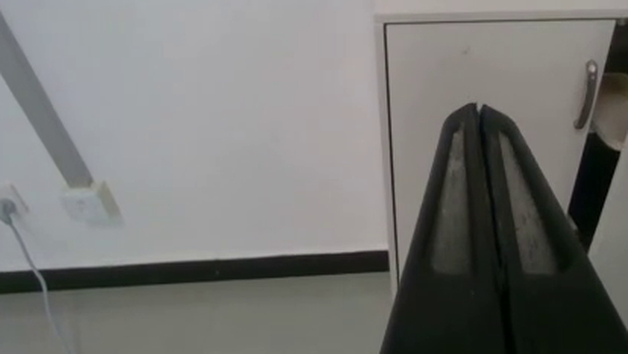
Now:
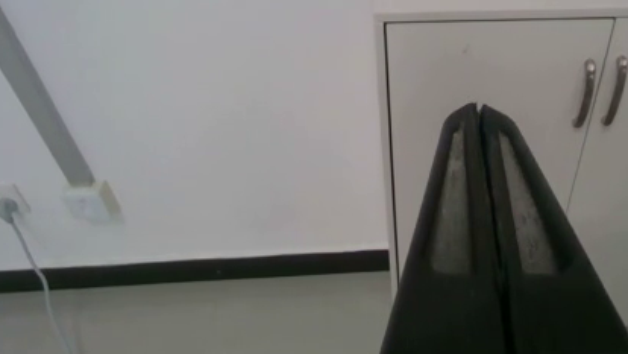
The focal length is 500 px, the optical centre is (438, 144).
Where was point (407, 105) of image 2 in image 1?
[407, 107]
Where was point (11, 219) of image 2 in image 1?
[9, 220]
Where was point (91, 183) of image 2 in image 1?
[90, 183]
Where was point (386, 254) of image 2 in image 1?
[385, 255]
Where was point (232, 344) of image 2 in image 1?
[232, 345]
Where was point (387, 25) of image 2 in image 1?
[387, 26]
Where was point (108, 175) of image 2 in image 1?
[107, 176]
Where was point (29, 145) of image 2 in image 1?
[27, 146]
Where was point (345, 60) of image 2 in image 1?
[344, 60]
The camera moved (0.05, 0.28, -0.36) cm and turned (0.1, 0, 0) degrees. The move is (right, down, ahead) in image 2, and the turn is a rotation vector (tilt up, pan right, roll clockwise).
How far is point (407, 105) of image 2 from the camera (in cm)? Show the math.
Match in image 1: (407, 107)
Lens distortion: small
Corrected for the turn = (407, 107) rotated by (-0.1, 0, 0) degrees = (407, 108)
Disparity in y = 108 - 105 = 3 px, too small to triangulate
Estimated depth ≈ 59.6 cm
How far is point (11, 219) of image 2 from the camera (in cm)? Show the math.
Match in image 1: (9, 220)
Lens distortion: small
Corrected for the turn = (9, 220) rotated by (-0.1, 0, 0) degrees = (9, 221)
Disparity in x = 9 - 11 = -2 px, too small to triangulate
Estimated depth ≈ 103.7 cm
